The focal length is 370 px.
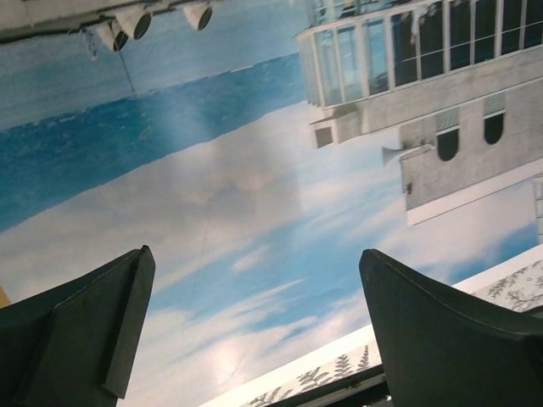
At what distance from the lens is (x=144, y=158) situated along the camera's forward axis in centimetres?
16.2

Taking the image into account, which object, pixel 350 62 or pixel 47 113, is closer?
pixel 47 113

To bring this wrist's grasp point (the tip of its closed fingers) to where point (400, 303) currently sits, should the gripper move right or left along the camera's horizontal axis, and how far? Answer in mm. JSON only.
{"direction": "right", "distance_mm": 44}

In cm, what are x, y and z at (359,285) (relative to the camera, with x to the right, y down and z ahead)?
(5.5, 5.2, 23.1)

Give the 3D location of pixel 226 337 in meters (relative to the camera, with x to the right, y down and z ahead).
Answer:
(-0.026, 0.077, 0.209)

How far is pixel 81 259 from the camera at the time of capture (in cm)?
16.6

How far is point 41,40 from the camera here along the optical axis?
13.6 cm

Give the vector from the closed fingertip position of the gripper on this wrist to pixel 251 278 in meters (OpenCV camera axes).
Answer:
(-0.005, 0.021, 0.053)

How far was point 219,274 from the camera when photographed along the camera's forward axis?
194 mm

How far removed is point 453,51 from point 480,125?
0.051 m

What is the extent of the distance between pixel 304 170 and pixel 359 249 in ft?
0.215

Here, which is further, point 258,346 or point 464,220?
point 464,220

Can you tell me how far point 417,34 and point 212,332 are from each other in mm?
195

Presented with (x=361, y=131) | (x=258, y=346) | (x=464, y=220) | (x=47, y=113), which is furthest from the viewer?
(x=464, y=220)

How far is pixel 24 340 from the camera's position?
0.067 m

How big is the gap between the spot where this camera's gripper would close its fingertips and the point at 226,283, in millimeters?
57

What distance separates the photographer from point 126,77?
0.150 m

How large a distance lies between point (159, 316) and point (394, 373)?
12.4cm

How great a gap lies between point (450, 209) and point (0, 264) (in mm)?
249

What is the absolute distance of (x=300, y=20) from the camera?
167 mm

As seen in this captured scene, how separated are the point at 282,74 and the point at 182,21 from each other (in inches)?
1.95

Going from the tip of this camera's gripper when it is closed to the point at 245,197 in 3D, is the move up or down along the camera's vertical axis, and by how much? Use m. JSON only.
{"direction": "up", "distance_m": 0.023}

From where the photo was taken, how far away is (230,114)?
169mm

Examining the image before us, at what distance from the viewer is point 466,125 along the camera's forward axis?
0.220 meters

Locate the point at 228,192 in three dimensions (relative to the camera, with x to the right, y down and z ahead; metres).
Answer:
(-0.021, -0.006, 0.181)

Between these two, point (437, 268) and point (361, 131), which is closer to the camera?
point (361, 131)

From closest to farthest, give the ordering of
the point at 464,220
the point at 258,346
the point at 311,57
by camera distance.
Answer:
the point at 311,57 < the point at 258,346 < the point at 464,220
